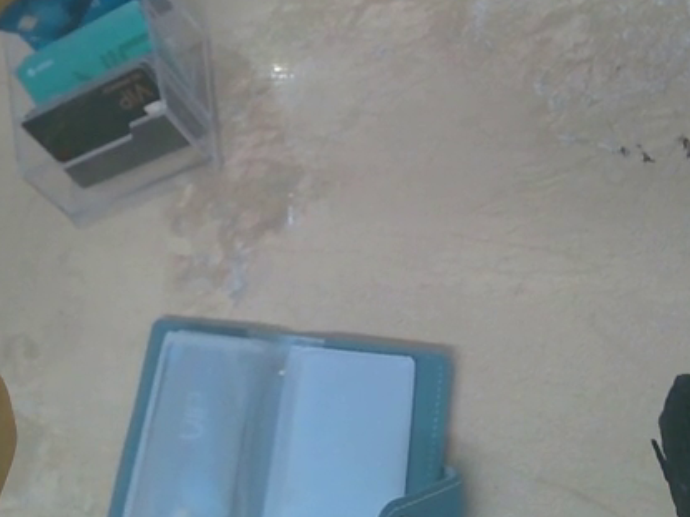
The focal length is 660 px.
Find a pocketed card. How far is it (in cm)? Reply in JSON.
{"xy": [95, 115], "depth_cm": 35.6}
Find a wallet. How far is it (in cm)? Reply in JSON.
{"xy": [283, 452], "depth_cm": 28.3}
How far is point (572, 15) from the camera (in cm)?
30.6
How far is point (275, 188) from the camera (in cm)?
34.4
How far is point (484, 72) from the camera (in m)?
0.315
